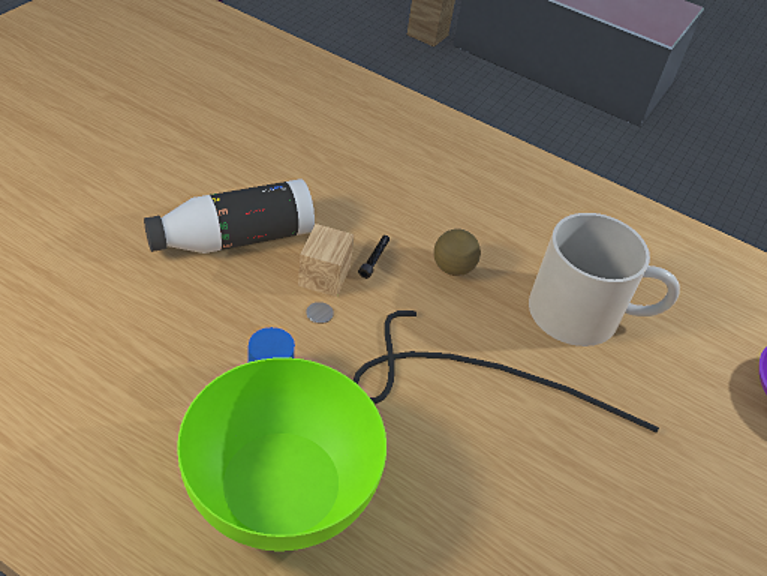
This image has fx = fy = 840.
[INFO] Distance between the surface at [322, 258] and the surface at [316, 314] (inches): 1.9
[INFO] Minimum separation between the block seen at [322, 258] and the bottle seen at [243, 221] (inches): 0.6
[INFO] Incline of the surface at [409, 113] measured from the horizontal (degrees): 0
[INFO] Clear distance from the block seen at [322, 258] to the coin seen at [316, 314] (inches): 0.5
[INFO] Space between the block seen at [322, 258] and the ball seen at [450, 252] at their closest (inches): 2.9
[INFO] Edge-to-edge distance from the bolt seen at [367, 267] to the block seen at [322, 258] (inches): 0.4
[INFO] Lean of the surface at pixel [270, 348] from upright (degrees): 90
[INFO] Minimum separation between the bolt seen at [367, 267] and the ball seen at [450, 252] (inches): 1.8
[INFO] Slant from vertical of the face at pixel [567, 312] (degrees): 0
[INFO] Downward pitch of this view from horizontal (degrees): 47
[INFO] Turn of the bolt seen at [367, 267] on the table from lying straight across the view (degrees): 68
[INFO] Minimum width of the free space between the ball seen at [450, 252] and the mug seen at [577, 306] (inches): 2.1
